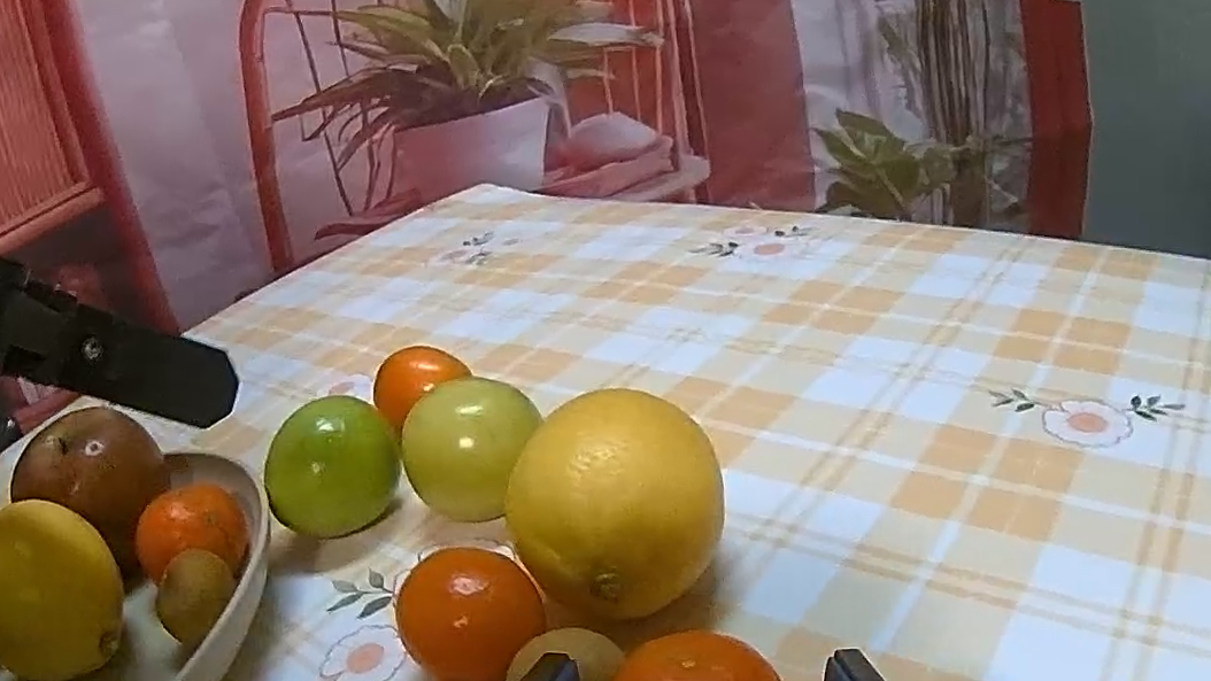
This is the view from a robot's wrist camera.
If this photo were flipped horizontally, which side of the big lemon located at [41, 580] would the large lemon located at [616, 487] appear on, left or right?
left
To bring the large lemon located at [616, 487] toward the big lemon located at [41, 580], should the gripper drag it rightward in the image?
no
